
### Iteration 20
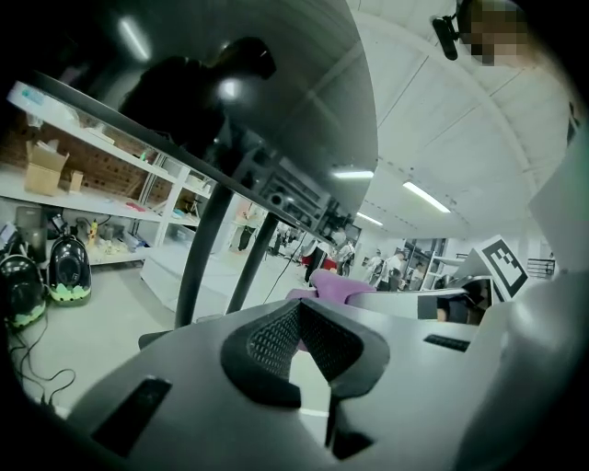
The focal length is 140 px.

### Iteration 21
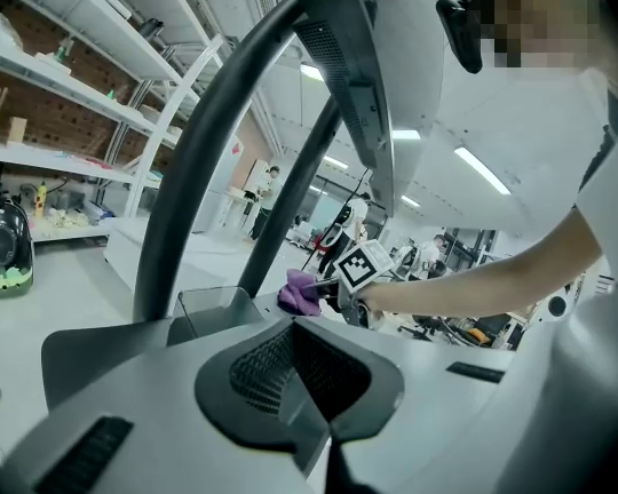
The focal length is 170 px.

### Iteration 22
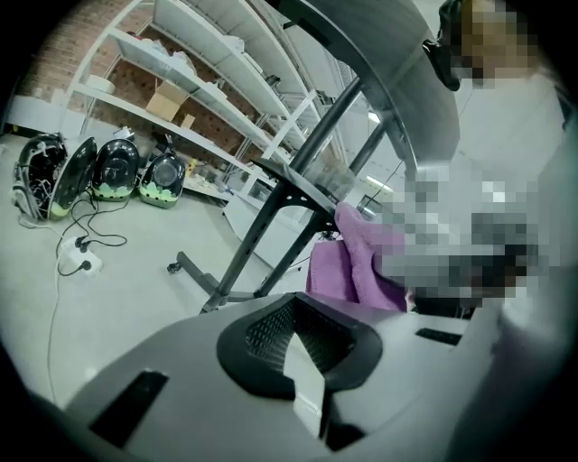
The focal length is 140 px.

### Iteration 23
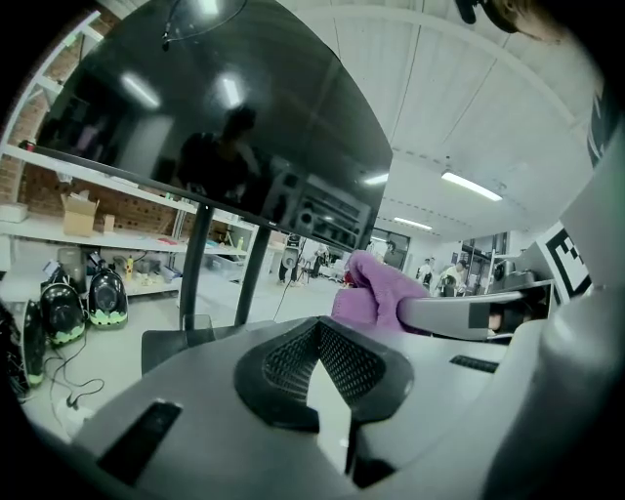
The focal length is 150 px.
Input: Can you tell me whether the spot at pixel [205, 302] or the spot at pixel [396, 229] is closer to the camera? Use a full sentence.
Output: In the comparison between the spot at pixel [205, 302] and the spot at pixel [396, 229], the closer to the camera is the spot at pixel [205, 302].
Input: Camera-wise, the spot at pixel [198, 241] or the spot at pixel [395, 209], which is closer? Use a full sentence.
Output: Measured from the camera, the closer of the spot at pixel [198, 241] and the spot at pixel [395, 209] is the spot at pixel [198, 241].
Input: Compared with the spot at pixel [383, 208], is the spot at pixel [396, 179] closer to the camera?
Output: yes
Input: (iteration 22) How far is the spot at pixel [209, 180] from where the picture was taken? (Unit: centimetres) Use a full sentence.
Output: The spot at pixel [209, 180] has a depth from the camera of 166 centimeters.
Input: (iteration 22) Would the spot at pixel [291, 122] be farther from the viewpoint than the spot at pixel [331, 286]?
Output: yes
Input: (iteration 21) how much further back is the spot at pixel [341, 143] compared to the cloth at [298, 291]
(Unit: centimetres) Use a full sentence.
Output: The spot at pixel [341, 143] is farther from the camera than the cloth at [298, 291] by 328 centimeters.
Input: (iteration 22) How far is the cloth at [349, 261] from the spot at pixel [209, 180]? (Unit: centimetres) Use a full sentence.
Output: The spot at pixel [209, 180] lies at a distance from the cloth at [349, 261] of about 206 centimeters.
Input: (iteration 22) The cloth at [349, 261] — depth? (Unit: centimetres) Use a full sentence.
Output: The cloth at [349, 261] is at a depth of 12 centimeters.
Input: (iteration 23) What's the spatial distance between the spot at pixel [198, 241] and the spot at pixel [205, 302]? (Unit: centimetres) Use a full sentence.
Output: The distance from the spot at pixel [198, 241] to the spot at pixel [205, 302] is 101 centimeters.
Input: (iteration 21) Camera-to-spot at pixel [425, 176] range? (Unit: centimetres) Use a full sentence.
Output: The camera's distance to the spot at pixel [425, 176] comes out to 328 centimeters.
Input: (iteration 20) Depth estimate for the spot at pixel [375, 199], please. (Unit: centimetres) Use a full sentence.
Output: From the lens, the spot at pixel [375, 199] is about 361 centimeters away.
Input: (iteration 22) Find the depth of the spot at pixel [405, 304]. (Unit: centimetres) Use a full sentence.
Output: The estimated depth of the spot at pixel [405, 304] from the camera is 9 centimeters.
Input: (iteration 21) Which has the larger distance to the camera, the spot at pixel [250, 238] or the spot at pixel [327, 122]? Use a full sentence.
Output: Of the pair the spot at pixel [250, 238] and the spot at pixel [327, 122], the one farther out is the spot at pixel [250, 238].
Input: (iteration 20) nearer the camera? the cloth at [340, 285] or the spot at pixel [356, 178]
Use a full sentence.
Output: When the cloth at [340, 285] and the spot at pixel [356, 178] are compared by distance to the camera, the closer is the cloth at [340, 285].
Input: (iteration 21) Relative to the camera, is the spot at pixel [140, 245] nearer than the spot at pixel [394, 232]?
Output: yes
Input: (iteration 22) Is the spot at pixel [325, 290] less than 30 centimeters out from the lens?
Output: yes
